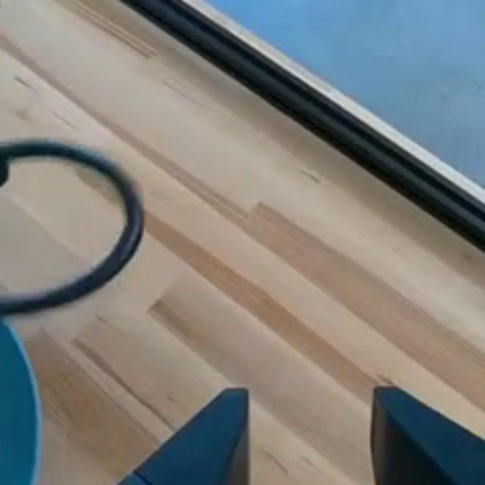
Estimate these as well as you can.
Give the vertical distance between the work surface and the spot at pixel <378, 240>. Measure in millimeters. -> Its height is 0 mm.
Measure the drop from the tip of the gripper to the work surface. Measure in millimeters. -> The drop is 311 mm.
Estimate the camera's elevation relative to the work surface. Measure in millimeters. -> It's 418 mm up.
